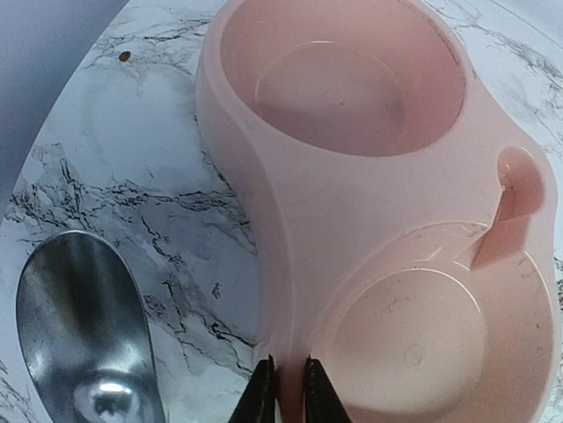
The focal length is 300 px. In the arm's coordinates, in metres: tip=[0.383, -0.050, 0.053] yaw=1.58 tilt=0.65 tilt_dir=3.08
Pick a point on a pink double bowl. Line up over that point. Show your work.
Pink double bowl: pixel (398, 198)
Going straight down, the gripper lands at: (289, 372)
Offset right in the picture ≈ 0.040 m
Offset up in the picture ≈ 0.060 m
Picture right, in the arm's axes = (cos(yaw), sin(yaw)) = (cos(1.58), sin(1.58)) = (-0.009, 1.000)
Picture up, in the arm's axes = (-sin(yaw), cos(yaw)) = (-1.000, -0.009)
Move = offset right × picture right + offset up × picture up = 0.040 × (-0.009, 1.000) + 0.060 × (-1.000, -0.009) = (-0.060, 0.039) m
New position = tip + move = (0.383, -0.050) + (-0.060, 0.039) = (0.323, -0.011) m
Length of the move = √((-0.060)² + 0.039²) = 0.072 m
Lined up before the move (within 0.02 m)? 0.072 ≥ 0.02, so no
